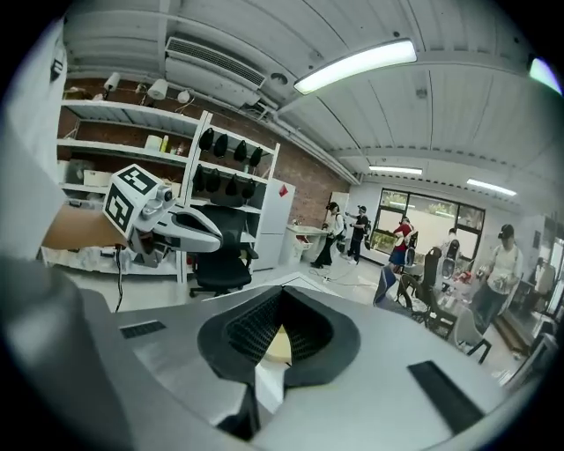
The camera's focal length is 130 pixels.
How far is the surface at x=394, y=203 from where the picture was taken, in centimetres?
about 374.8 cm

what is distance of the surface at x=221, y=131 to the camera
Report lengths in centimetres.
about 124.3 cm

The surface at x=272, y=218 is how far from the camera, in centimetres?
about 206.6 cm

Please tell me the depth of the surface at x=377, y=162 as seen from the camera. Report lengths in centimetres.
about 302.0 cm

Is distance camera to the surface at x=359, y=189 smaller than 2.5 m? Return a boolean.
false

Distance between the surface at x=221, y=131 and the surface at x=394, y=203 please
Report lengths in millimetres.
about 5103 mm

